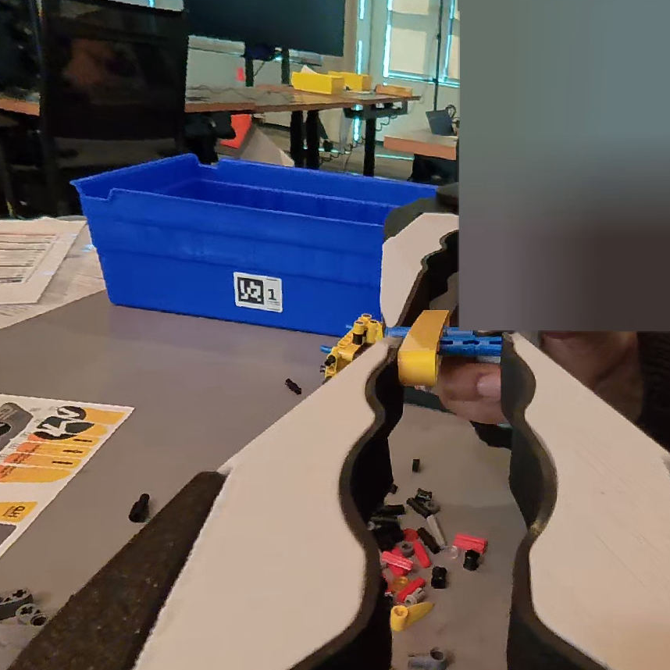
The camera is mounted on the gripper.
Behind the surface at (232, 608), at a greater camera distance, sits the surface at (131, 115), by 84.4in.
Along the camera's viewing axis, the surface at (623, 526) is 3.0in out.
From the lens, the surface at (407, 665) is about 9.5in away.
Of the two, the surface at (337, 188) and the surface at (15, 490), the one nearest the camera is the surface at (15, 490).
